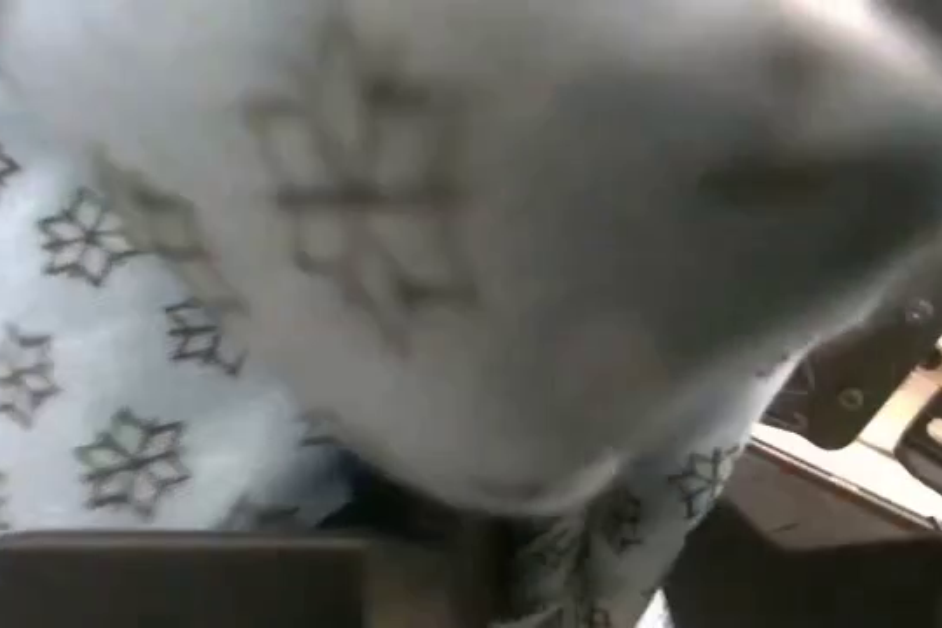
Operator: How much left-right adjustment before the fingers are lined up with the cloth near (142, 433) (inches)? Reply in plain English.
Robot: With respect to the gripper tips, the lateral displacement of the cloth near (142, 433) is 2.2 in left.
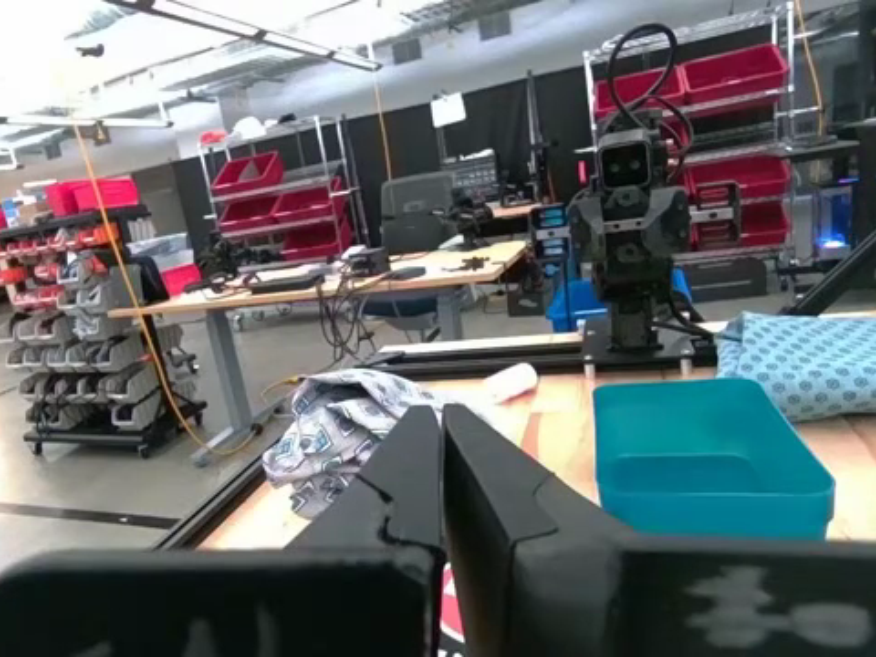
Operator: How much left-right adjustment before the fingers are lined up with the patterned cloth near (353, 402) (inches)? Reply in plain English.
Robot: With respect to the gripper tips, the lateral displacement of the patterned cloth near (353, 402) is 1.1 in left.
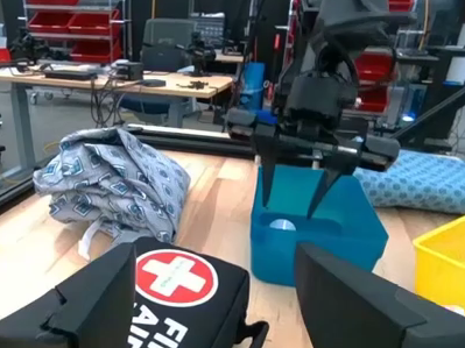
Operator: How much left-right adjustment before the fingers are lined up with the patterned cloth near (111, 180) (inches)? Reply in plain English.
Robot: With respect to the gripper tips, the lateral displacement of the patterned cloth near (111, 180) is 3.4 in left.
